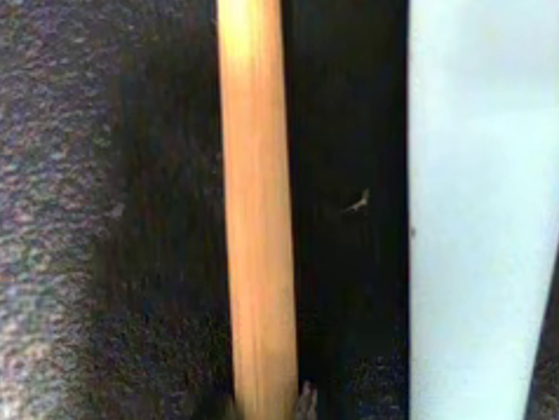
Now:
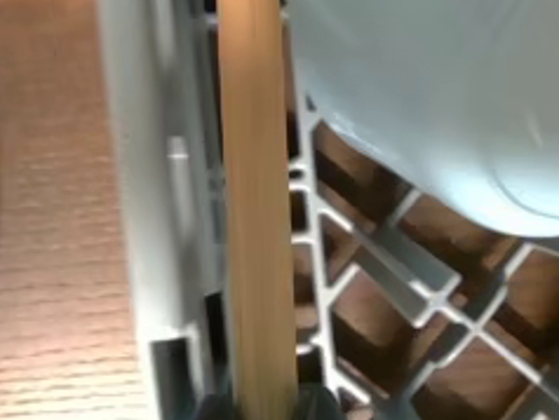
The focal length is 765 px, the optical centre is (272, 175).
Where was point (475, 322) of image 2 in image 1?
out of view
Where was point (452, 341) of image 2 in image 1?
out of view
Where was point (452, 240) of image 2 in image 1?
out of view
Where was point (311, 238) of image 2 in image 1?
out of view
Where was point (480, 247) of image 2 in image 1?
out of view
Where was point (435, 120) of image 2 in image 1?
out of view
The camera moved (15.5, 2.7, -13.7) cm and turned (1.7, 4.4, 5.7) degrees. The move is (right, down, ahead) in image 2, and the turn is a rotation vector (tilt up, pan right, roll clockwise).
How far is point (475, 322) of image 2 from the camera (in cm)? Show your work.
Match in image 1: out of view, so can't triangulate
Estimated depth ≈ 22.1 cm
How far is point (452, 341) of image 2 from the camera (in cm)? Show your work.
Match in image 1: out of view, so can't triangulate
Estimated depth ≈ 22.6 cm
